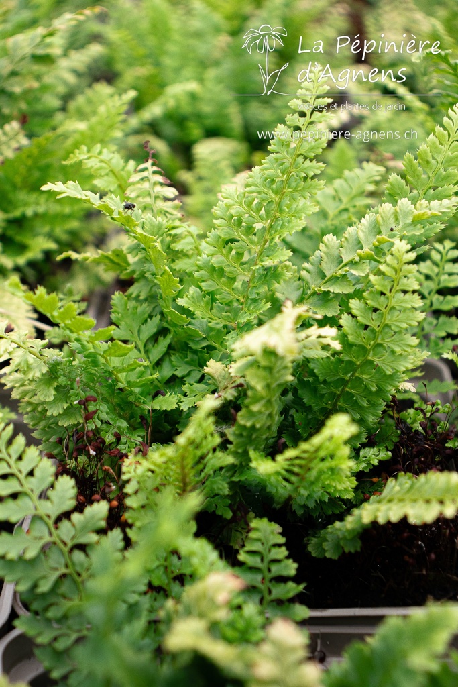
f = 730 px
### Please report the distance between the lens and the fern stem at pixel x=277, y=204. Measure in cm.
It's 35.8 centimetres away.

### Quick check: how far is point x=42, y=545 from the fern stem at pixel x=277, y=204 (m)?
The distance is about 0.191 metres.

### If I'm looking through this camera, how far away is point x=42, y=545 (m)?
0.298 metres.

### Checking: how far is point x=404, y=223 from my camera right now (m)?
The camera is 0.344 metres from point x=404, y=223.

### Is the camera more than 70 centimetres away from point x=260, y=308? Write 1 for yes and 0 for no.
0

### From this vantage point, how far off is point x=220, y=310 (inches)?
About 14.5 inches.

